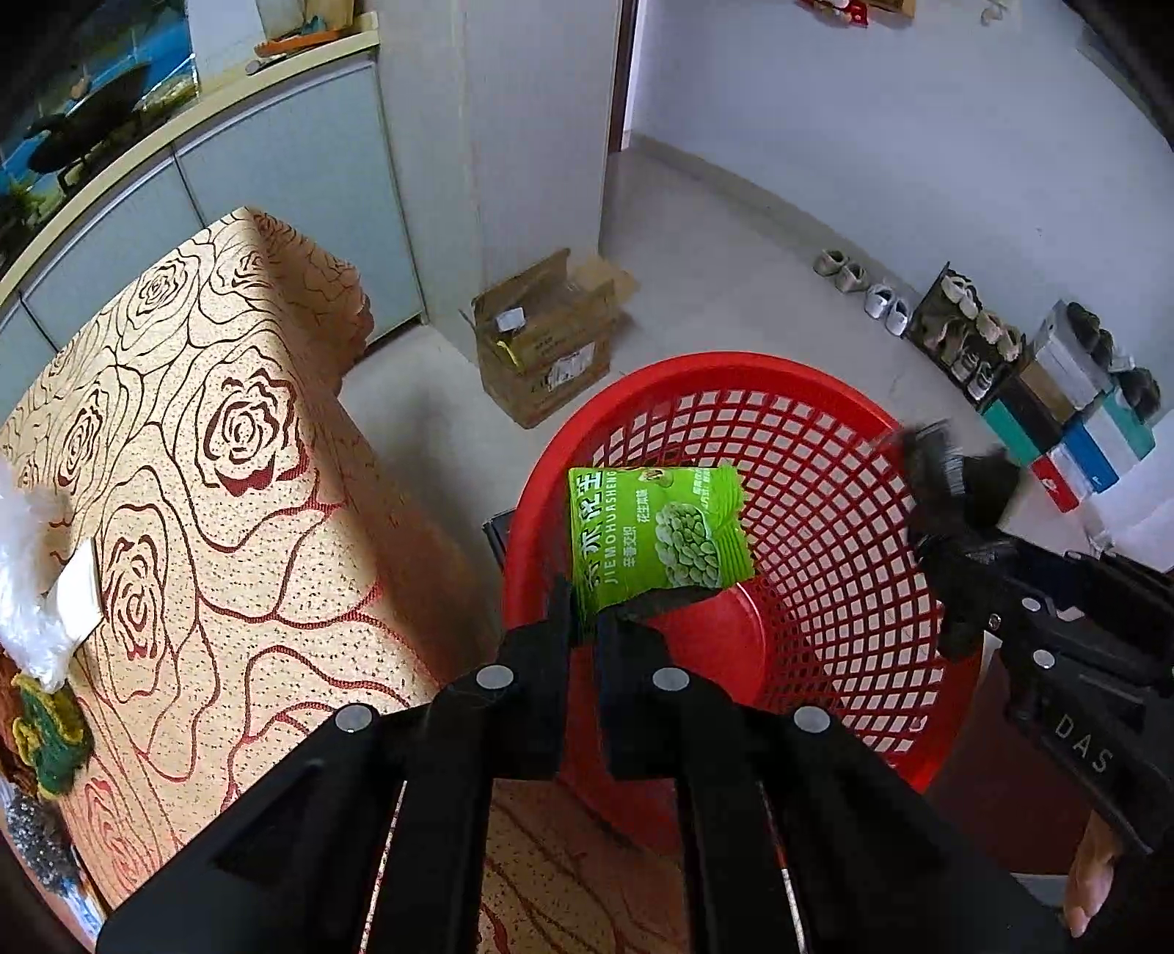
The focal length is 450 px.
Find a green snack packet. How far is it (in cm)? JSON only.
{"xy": [646, 528], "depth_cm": 11.7}
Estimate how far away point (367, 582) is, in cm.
13.0
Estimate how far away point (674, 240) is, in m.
1.336
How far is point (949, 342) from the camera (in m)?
1.099
